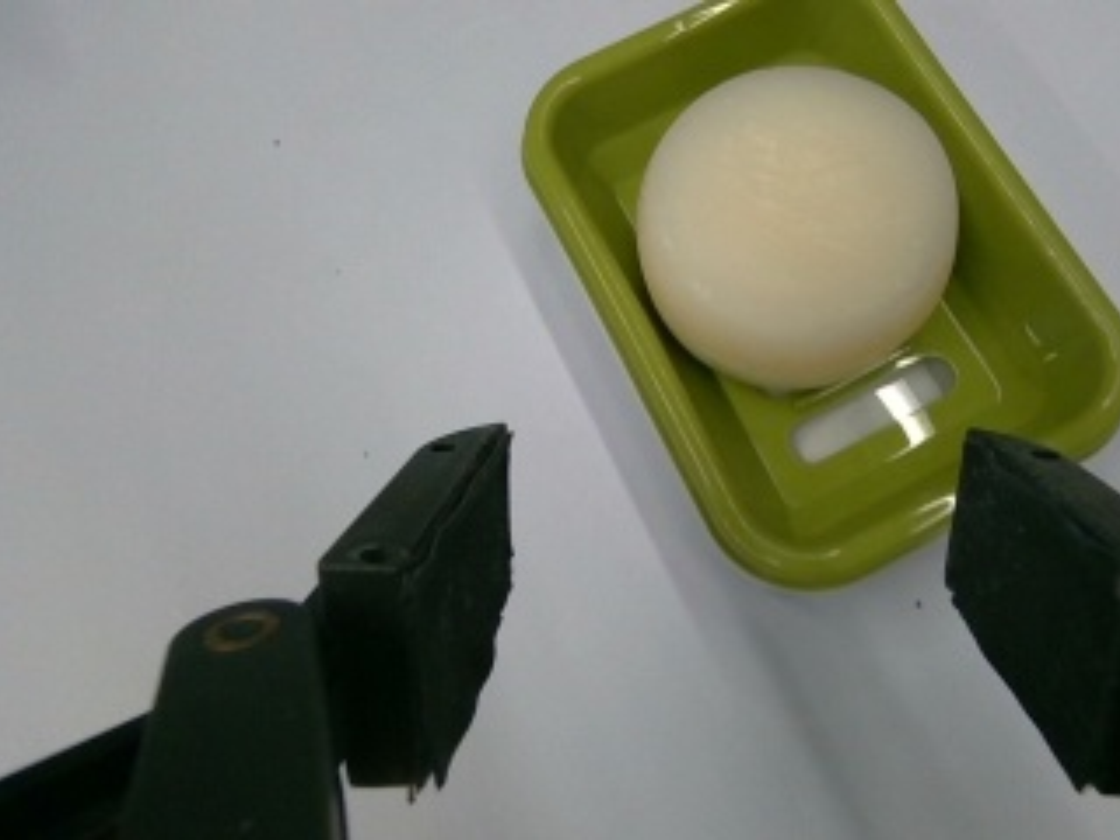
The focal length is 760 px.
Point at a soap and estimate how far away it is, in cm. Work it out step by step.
Location: (792, 229)
Edges: (796, 64), (796, 390)
Size in pixels = 390 - 64 = 326 px
Physical size ≈ 6.8 cm
Depth = focal length · physical size / size in pixels = 760 · 6.8 / 326 = 15.9 cm
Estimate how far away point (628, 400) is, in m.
0.19
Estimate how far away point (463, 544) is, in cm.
7.9
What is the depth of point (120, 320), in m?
0.20
